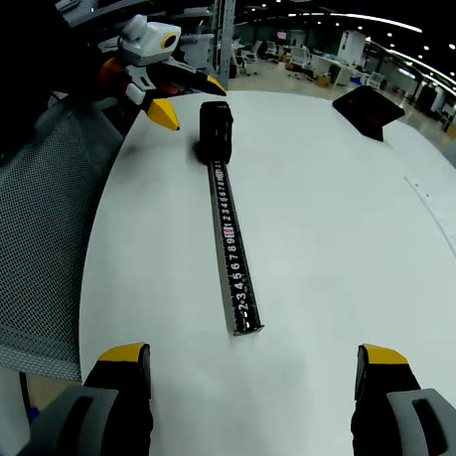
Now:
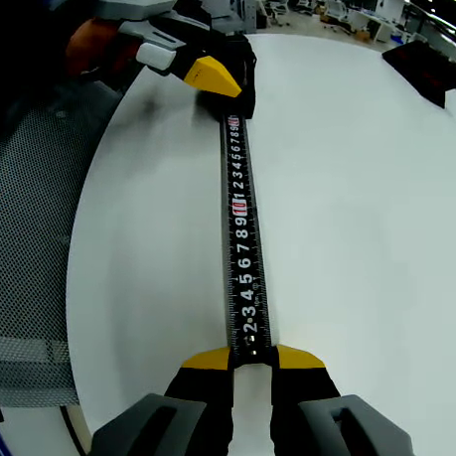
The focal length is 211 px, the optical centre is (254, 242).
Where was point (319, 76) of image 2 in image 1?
[279, 128]
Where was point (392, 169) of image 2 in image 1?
[329, 188]
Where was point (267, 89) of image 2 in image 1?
[241, 139]
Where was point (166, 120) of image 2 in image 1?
[169, 157]
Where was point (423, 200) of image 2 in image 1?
[354, 206]
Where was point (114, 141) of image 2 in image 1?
[127, 167]
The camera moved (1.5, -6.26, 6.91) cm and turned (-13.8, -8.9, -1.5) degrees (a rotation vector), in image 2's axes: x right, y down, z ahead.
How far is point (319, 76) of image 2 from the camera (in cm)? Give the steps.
In image 1: (279, 128)
Lens distortion: too large to triangulate
Depth by eye ≈ 20.7 cm
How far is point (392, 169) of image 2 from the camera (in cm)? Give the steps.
In image 1: (329, 188)
Lens distortion: too large to triangulate
Depth by eye ≈ 15.8 cm
